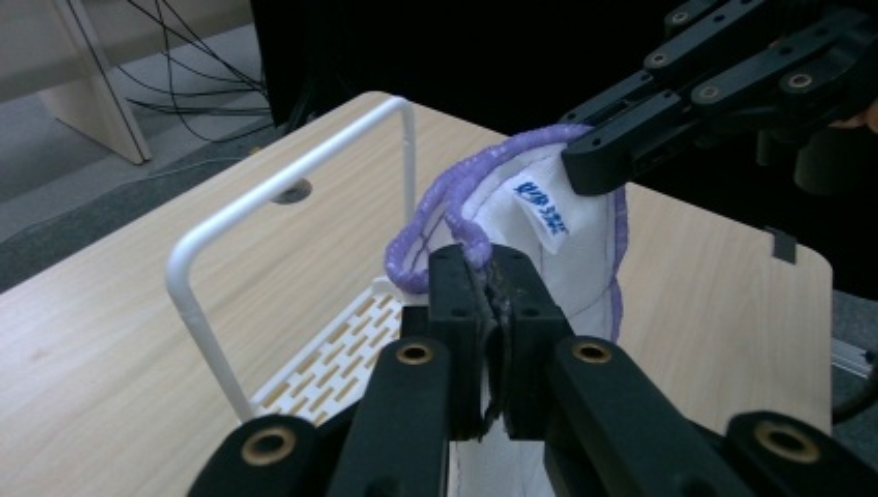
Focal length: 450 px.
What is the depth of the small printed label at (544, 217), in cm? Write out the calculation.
Actual size ≈ 2.5 cm
Opposite edges: (520, 177), (560, 242)
Apparent size = sqrt((560 - 520)^2 + (242 - 177)^2) = 76 px
Depth = focal length * actual size / apparent size = 450 * 2.5 / 76 = 14.8 cm
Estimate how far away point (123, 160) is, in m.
1.542
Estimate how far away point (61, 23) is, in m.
1.203
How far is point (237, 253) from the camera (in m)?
0.415
